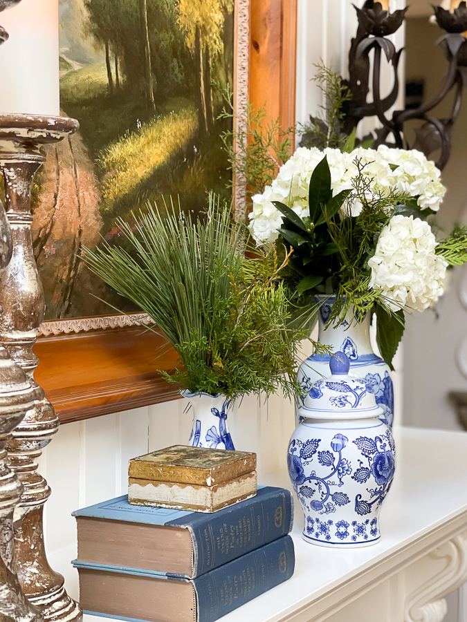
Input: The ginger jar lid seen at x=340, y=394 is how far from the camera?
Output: 1.49 meters
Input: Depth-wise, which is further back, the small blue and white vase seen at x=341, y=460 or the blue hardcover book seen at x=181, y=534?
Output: the small blue and white vase
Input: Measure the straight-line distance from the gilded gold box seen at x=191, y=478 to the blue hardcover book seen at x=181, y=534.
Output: 0.07 meters
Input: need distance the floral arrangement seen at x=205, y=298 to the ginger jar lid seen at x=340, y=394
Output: 0.21 meters
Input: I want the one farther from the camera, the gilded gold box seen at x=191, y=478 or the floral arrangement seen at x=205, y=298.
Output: the floral arrangement
